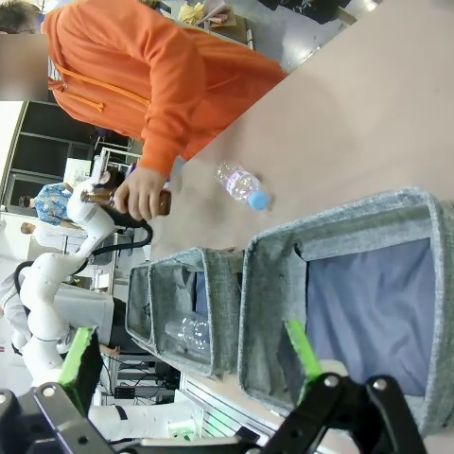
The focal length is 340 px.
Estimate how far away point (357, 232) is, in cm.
37.5
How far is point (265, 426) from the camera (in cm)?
68.0
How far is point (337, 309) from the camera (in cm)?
39.3
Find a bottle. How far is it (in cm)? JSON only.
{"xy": [240, 183], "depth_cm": 60.0}
